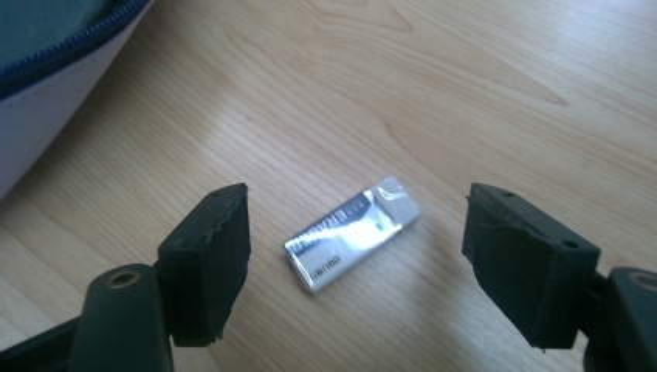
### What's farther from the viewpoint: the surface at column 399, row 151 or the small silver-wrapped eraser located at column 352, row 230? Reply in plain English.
Between the surface at column 399, row 151 and the small silver-wrapped eraser located at column 352, row 230, the more distant from the lens is the surface at column 399, row 151.

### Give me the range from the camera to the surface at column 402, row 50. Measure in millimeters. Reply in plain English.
The surface at column 402, row 50 sits 148 mm from the camera.

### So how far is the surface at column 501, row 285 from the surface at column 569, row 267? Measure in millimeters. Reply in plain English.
The distance separating the surface at column 501, row 285 and the surface at column 569, row 267 is roughly 18 mm.

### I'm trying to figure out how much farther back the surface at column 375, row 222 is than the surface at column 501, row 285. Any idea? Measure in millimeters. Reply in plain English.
The depth of the surface at column 375, row 222 minus the depth of the surface at column 501, row 285 comes out to 29 mm.

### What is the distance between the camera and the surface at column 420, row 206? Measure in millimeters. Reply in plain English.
The z-distance from the camera to the surface at column 420, row 206 is 121 mm.

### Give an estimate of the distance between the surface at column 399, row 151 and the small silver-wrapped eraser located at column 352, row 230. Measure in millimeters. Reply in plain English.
A string stretched from the surface at column 399, row 151 to the small silver-wrapped eraser located at column 352, row 230 would measure 41 mm.

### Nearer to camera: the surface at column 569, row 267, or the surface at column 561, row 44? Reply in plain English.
Between the surface at column 569, row 267 and the surface at column 561, row 44, the lens is nearest to the surface at column 569, row 267.

